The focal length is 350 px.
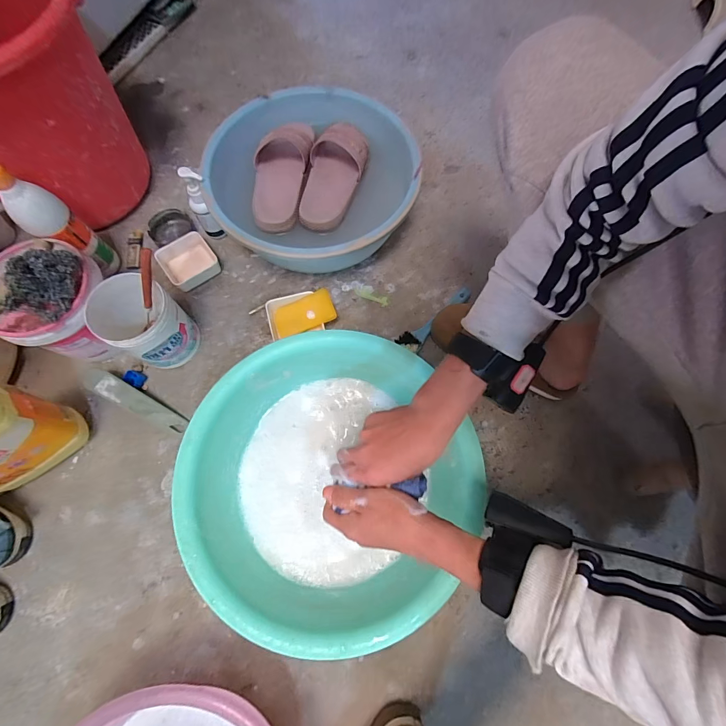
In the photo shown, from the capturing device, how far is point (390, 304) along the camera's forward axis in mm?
647

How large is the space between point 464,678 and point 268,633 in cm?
29.5

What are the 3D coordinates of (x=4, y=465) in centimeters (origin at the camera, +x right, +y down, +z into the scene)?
(-48.0, 13.7, 47.4)

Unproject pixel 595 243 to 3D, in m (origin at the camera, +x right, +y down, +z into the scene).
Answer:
(0.173, -0.089, 0.264)

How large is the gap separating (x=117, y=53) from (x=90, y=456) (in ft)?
3.170

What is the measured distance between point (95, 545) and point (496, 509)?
573 millimetres

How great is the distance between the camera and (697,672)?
0.192m

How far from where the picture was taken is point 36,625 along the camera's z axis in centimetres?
49.3

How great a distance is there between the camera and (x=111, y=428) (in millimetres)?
578

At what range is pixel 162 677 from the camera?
47.0 centimetres

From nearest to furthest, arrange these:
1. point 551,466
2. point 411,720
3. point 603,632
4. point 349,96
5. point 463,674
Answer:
point 603,632
point 411,720
point 463,674
point 551,466
point 349,96

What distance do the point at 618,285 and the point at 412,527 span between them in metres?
0.301

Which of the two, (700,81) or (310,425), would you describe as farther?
(310,425)

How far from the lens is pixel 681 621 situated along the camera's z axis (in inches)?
8.24

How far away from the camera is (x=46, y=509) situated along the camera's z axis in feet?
1.775

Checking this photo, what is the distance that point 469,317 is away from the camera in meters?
0.326

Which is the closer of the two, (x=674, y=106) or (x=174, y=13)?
(x=674, y=106)

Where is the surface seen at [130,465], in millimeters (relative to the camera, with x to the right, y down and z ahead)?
(-369, 163, 563)

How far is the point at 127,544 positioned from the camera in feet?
1.720

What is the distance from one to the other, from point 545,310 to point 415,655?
1.619 ft

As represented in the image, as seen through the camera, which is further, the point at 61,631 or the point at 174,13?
the point at 174,13

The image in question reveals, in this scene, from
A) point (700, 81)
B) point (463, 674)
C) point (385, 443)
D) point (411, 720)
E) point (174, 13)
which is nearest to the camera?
point (700, 81)

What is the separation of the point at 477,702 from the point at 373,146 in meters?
0.912
